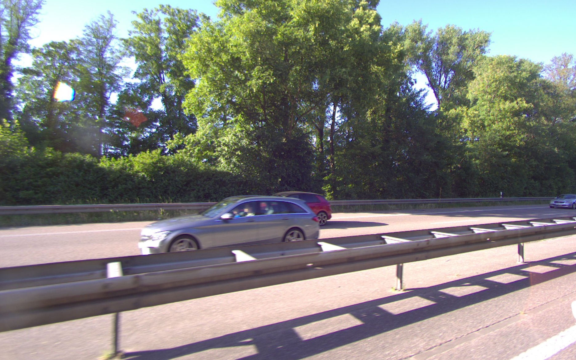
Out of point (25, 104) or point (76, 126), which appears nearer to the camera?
point (76, 126)

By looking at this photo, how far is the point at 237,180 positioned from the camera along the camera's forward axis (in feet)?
64.4

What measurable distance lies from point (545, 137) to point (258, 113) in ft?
123

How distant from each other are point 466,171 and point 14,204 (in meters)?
35.0

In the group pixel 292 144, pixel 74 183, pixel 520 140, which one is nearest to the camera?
pixel 74 183

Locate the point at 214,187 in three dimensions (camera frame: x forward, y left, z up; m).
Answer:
(18.71, 4.53, -0.42)

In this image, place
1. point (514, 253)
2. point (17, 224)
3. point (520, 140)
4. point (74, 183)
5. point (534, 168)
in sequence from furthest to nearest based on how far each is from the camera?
point (534, 168)
point (520, 140)
point (74, 183)
point (17, 224)
point (514, 253)

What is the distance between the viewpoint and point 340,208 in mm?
9105

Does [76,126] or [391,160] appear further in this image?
[76,126]

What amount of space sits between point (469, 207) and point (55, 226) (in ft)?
83.2

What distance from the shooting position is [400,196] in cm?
2608

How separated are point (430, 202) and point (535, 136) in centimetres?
2237

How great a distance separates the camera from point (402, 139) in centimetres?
2616

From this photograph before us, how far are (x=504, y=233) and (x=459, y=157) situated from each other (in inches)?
1121

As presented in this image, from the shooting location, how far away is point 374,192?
24.5m

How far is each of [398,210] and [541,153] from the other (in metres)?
30.8

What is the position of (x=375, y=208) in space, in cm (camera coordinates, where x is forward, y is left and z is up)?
(2055, -595, -189)

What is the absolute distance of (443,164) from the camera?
1130 inches

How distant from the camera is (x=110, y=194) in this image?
15.6m

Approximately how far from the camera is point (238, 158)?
65.0 feet

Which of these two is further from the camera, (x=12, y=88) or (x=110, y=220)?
(x=12, y=88)

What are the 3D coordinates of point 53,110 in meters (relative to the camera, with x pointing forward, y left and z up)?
(33.66, 25.59, 7.27)

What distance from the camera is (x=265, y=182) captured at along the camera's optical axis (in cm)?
1996
